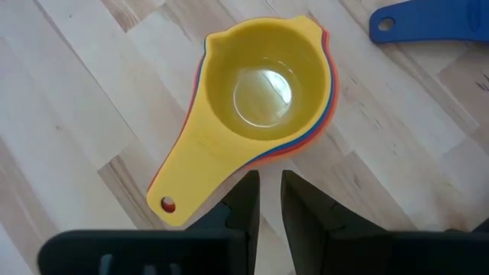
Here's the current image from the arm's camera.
<question>Tell me the horizontal and vertical moves to align the end effector with the long blue handle.</question>
<answer>12.4cm right, 7.5cm up</answer>
<question>Tool tip moves 20cm along its heading. Still short of the long blue handle afterwards? Return a boolean.</question>
<answer>false</answer>
